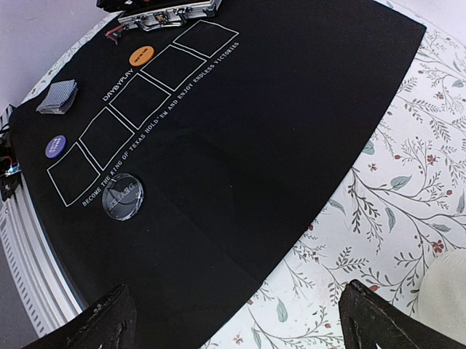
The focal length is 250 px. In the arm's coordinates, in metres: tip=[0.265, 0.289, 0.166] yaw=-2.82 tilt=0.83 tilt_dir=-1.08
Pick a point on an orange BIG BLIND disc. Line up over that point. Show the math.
Orange BIG BLIND disc: pixel (141, 56)
Going straight down, the gripper lands at: (265, 278)
Offset right in the image ≈ -0.192 m
Offset up in the image ≈ 0.352 m
Image right, in the arm's axes = (cos(yaw), sin(yaw)) = (cos(-2.82), sin(-2.82)) = (-0.949, -0.316)
Image up, in the arm's axes = (-sin(yaw), cos(yaw)) = (0.316, -0.949)
Move = offset right × image right + offset up × image up = -0.192 × (-0.949, -0.316) + 0.352 × (0.316, -0.949) = (0.293, -0.273) m
Target = tip + move = (0.265, 0.289) + (0.293, -0.273) = (0.558, 0.016) m
Distance to move = √(0.293² + (-0.273)²) = 0.400 m
Lined up to begin with (within 0.02 m)? 0.400 ≥ 0.02, so no
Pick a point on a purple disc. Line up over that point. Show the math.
Purple disc: pixel (55, 147)
Going straight down, the gripper lands at: (265, 278)
Offset right in the image ≈ -0.340 m
Offset up in the image ≈ 0.189 m
Image right, in the arm's axes = (cos(yaw), sin(yaw)) = (cos(-2.82), sin(-2.82)) = (-0.949, -0.316)
Image up, in the arm's axes = (-sin(yaw), cos(yaw)) = (0.316, -0.949)
Move = offset right × image right + offset up × image up = -0.340 × (-0.949, -0.316) + 0.189 × (0.316, -0.949) = (0.382, -0.072) m
Target = tip + move = (0.265, 0.289) + (0.382, -0.072) = (0.647, 0.217) m
Distance to move = √(0.382² + (-0.072)²) = 0.389 m
Lined up to begin with (within 0.02 m)? 0.389 ≥ 0.02, so no
